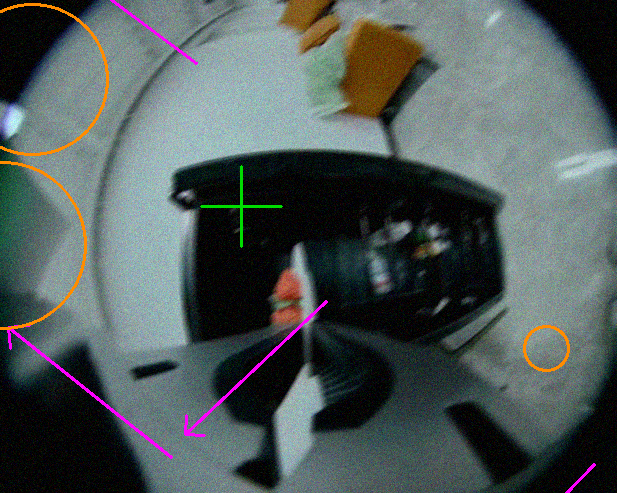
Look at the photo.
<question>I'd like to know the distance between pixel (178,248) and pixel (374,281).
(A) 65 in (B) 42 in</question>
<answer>B</answer>
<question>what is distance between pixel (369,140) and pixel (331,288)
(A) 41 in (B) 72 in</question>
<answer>A</answer>
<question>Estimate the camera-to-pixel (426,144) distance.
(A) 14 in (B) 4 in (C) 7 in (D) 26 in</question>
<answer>D</answer>
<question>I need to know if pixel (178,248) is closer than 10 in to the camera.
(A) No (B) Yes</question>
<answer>A</answer>
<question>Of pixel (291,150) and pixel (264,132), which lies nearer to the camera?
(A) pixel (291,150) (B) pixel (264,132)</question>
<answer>A</answer>
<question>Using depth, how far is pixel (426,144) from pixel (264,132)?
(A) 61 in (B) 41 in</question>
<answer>B</answer>
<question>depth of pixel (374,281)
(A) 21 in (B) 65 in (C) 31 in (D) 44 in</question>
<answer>A</answer>
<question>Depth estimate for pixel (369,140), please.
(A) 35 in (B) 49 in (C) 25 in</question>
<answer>A</answer>
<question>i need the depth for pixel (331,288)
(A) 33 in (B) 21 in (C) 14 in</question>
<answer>B</answer>
